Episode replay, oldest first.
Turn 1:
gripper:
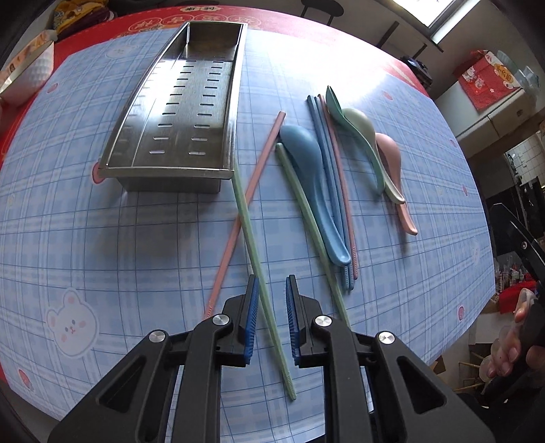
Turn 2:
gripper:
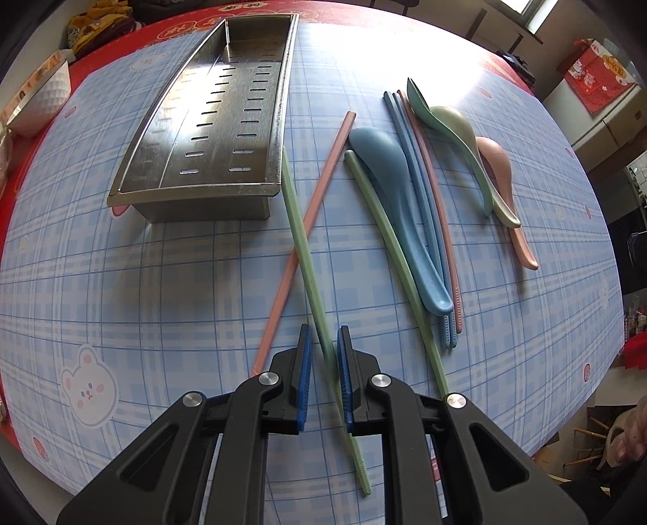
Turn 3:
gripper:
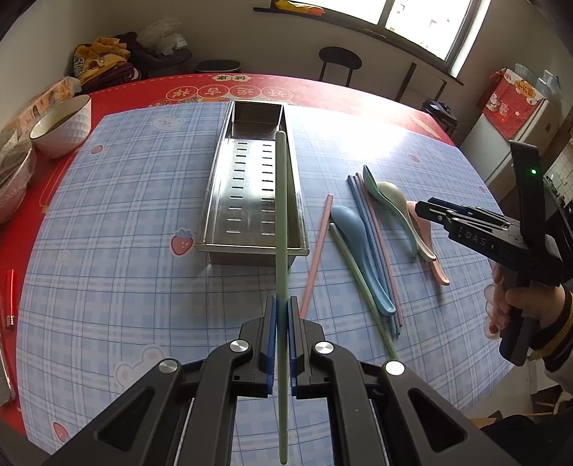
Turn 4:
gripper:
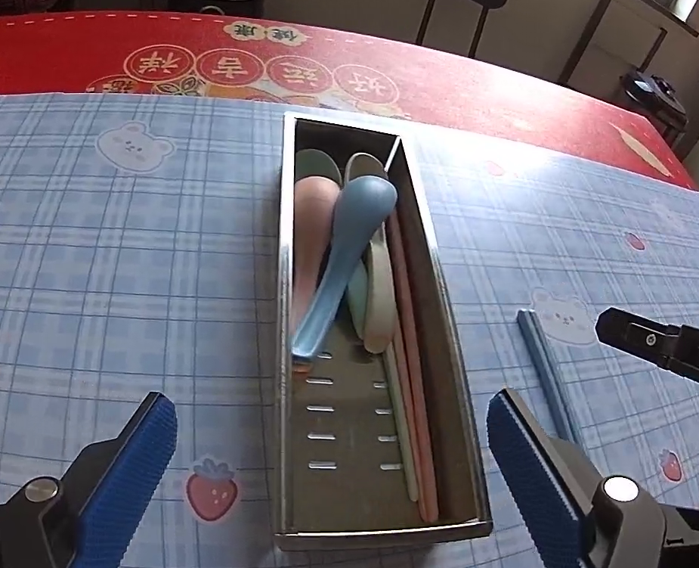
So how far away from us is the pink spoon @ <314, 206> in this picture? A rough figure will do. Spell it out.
Twenty-nine centimetres
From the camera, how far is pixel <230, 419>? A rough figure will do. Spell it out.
Twenty-two centimetres
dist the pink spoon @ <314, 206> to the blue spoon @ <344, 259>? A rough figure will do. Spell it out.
Four centimetres
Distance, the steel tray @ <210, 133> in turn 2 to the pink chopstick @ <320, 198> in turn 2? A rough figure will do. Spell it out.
Ten centimetres
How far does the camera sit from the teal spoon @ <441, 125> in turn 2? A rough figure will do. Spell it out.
Seventeen centimetres
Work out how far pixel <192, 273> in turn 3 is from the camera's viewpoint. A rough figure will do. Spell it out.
Twenty-one centimetres
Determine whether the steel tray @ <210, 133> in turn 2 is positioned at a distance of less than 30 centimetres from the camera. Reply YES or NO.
YES
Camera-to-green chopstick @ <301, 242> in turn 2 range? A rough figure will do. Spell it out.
Thirteen centimetres
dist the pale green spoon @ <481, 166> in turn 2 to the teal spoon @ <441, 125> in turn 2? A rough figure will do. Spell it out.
Five centimetres
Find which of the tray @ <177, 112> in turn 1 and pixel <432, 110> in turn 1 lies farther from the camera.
Pixel <432, 110> in turn 1
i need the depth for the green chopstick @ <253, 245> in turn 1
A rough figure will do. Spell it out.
Fifteen centimetres
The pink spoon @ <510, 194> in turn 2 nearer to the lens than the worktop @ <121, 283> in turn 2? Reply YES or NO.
NO
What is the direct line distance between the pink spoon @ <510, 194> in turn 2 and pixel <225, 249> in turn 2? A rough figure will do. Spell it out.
Twenty-four centimetres
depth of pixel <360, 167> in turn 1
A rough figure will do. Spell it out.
Twenty-two centimetres
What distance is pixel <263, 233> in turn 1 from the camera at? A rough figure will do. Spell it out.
Sixteen centimetres
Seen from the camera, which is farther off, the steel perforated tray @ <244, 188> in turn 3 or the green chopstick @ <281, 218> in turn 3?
The steel perforated tray
